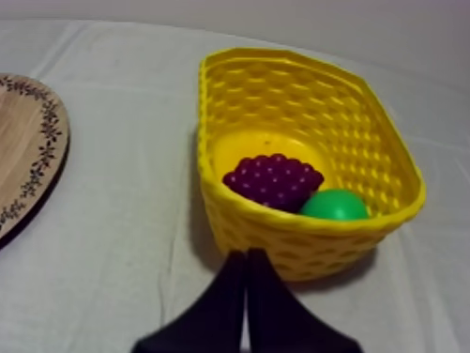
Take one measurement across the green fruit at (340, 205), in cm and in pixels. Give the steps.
Real span ~ 5.2 cm
Edge pixels: (305, 203), (366, 207)
Span in pixels = sqrt((366 - 305)**2 + (207 - 203)**2) = 61 px
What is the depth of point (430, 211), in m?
0.397
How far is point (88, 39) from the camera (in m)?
0.488
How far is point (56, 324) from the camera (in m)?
0.223
